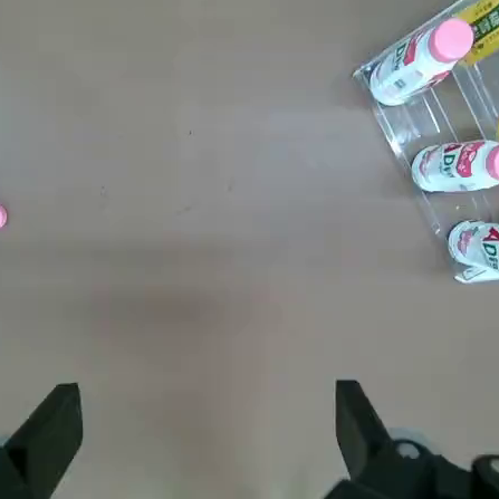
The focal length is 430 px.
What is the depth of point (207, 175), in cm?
64.6
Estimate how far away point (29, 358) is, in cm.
68.7
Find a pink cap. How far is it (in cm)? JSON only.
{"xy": [451, 40], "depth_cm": 43.0}
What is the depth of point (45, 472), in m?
0.11
